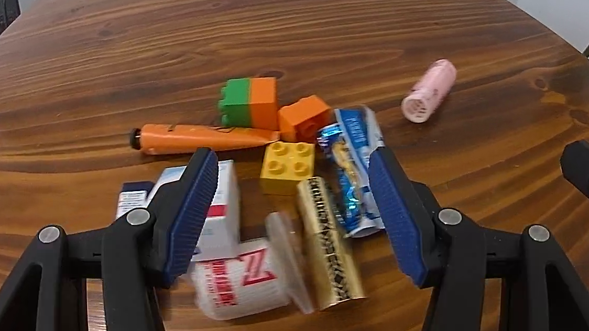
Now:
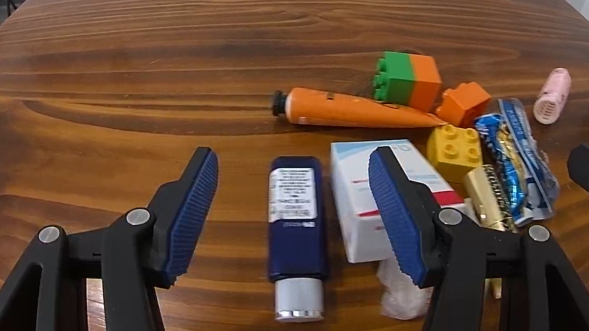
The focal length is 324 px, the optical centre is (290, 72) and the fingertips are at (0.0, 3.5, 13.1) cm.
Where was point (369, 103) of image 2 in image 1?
[204, 131]
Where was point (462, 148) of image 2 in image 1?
[290, 163]
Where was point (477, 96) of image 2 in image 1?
[313, 109]
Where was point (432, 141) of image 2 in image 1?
[265, 158]
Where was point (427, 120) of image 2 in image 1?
[257, 139]
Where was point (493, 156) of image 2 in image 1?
[330, 167]
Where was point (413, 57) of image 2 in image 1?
[253, 81]
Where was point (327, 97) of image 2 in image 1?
[168, 129]
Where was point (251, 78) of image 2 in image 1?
[128, 118]
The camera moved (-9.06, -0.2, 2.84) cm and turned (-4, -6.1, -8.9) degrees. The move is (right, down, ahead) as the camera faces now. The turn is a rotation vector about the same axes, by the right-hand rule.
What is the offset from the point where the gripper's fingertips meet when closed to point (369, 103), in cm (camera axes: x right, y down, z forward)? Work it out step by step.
Match in image 1: (204, 131)
Lens distortion: small
With the camera's turn undone = (204, 131) rotated by (4, 6.1, 8.9) degrees = (234, 96)
Parallax in x = 234 − 369 = -135 px
Pixels from centre = 234 − 290 = -56 px
Depth = (focal length × move right − pixels from centre × move ahead) / parallax = (324 × (-9.06) − (-56) × 2.84) / (-135) = (-2935.44 − (-159.04)) / (-135) = -2776.4 / (-135) = 20.6 cm
Right of the camera = (x − centre x) × depth / focal length = (369 − 290) × 20.6 / 324 = 5.0 cm
Down from the camera = (y − centre y) × depth / focal length = (103 − 72) × 20.6 / 324 = 2.0 cm
From the fingertips = (right, down, depth) − fingertips = (5.0, 2.0, 20.6) − (0.0, 3.5, 13.1) = (5.0, -1.5, 7.5) cm
Between the fingers? no
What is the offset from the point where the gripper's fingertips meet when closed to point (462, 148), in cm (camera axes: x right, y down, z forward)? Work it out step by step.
Match in image 1: (290, 163)
Lens distortion: too large to triangulate
Estimated depth ≈ 17.4 cm
Right of the camera ≈ 10.5 cm
Down from the camera ≈ 4.6 cm
From the fingertips = (right, down, depth) − fingertips = (10.5, 4.6, 17.4) − (0.0, 3.5, 13.1) = (10.5, 1.1, 4.3) cm
Between the fingers? no
